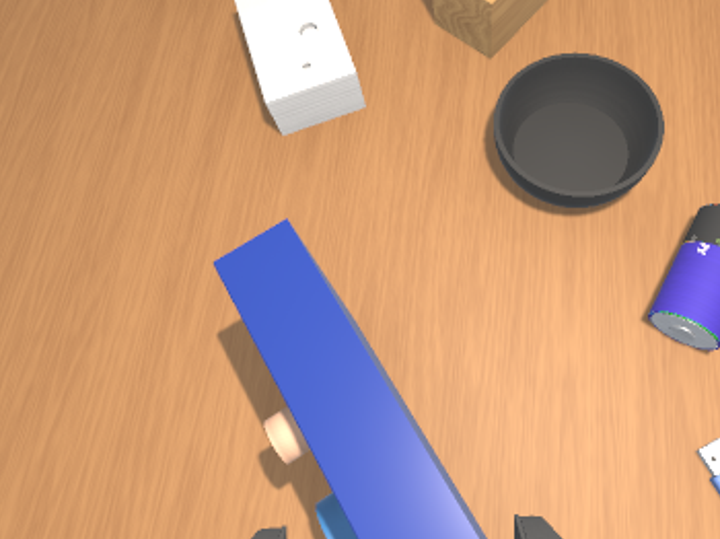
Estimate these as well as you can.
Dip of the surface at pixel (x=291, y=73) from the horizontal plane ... 0 deg
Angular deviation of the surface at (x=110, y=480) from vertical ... 90 deg
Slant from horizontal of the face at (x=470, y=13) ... 90 deg
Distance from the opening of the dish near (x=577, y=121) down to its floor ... 3 cm
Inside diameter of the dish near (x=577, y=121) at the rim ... 8 cm
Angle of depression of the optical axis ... 69 deg
